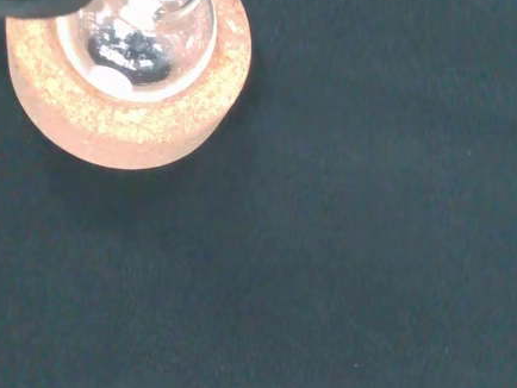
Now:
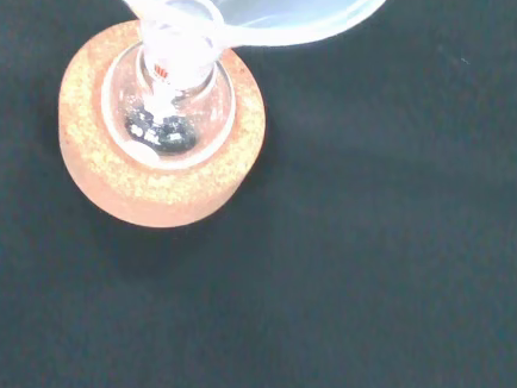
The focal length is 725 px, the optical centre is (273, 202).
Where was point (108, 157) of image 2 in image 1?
[66, 86]
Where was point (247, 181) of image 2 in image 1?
[229, 116]
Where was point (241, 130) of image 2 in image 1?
[223, 57]
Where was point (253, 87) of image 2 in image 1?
[237, 6]
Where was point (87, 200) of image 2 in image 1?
[41, 135]
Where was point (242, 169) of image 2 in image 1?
[224, 103]
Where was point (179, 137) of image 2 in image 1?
[150, 64]
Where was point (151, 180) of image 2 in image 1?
[118, 114]
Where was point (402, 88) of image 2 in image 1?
[404, 13]
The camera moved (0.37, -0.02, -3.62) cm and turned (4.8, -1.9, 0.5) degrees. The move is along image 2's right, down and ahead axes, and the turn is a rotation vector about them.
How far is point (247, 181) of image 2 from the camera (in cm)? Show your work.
Same point in image 1: (229, 116)
Lens distortion: small
Corrected for the turn = (229, 116) rotated by (-4.8, 1.9, -0.5) degrees = (253, 177)
Shift in x = 253 - 247 = 6 px, too small to triangulate
Depth ≈ 31.2 cm
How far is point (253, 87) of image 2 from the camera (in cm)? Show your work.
Same point in image 1: (237, 6)
Lens distortion: small
Corrected for the turn = (237, 6) rotated by (-4.8, 1.9, -0.5) degrees = (260, 70)
Shift in y = 70 - 87 = -17 px
Pixels from centre = 70 - 202 = -132 px
Depth = (focal length × move down - pixels from centre × move ahead) / shift = (725 × (-0.02) - (-132) × (-3.62)) / (-17) = (-14.5 - 477.84) / (-17) = -492.34 / (-17) = 29.0 cm
